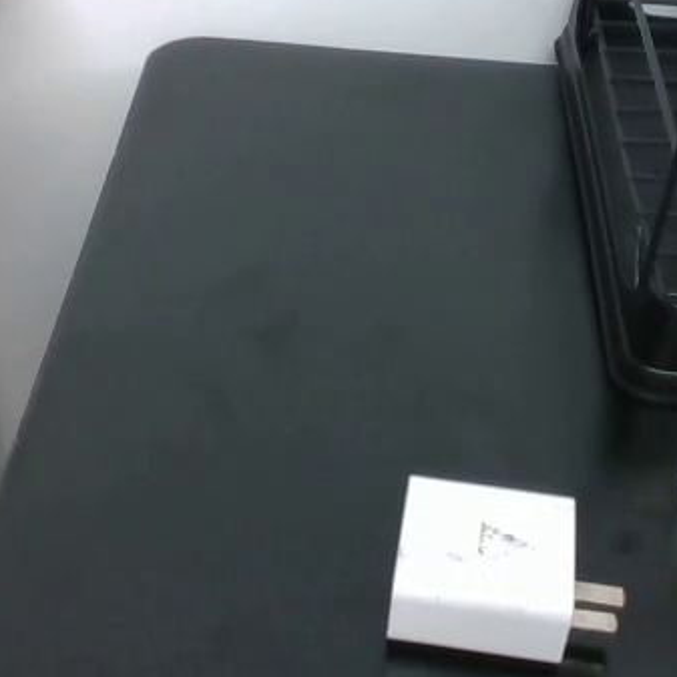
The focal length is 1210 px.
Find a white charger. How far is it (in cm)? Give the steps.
Location: (485, 585)
Edge pixels: (398, 556), (621, 590)
Size in pixels = √((621 - 398)² + (590 - 556)²) = 226 px
True size ≈ 7.0 cm
Distance = focal length · true size / size in pixels = 1210 · 7.0 / 226 = 37.5 cm
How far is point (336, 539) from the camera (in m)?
0.402
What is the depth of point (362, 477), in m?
0.426
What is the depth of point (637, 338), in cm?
47.5
